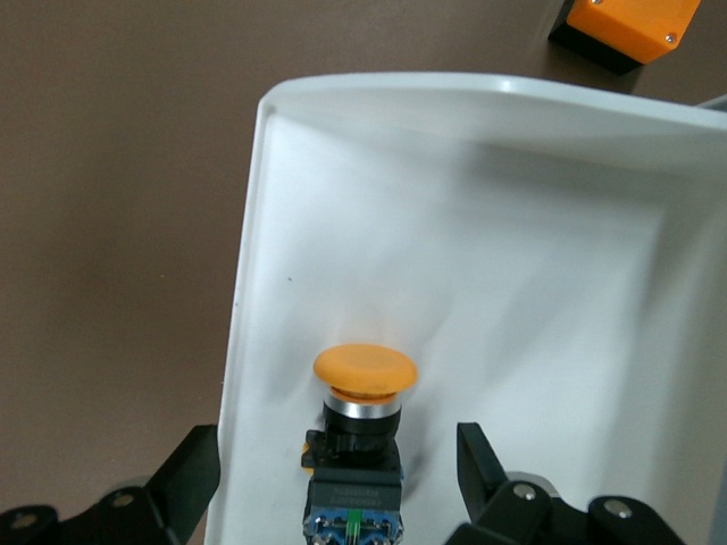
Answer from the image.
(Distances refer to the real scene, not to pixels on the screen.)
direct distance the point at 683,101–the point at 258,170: 403 mm
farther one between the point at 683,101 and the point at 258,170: the point at 683,101
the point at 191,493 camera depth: 128 mm
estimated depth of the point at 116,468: 403 mm
